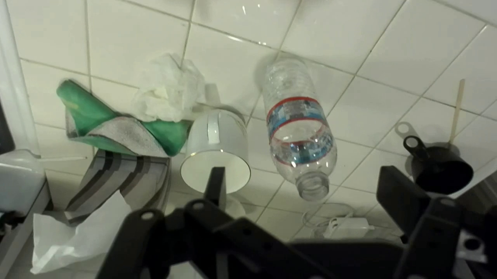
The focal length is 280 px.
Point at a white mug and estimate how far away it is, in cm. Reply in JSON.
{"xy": [218, 144], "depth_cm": 33.1}
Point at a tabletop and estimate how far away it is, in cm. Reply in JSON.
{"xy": [237, 50], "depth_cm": 35.6}
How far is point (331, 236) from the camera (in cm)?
62.5
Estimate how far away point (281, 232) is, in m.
0.67
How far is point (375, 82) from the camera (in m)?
0.39
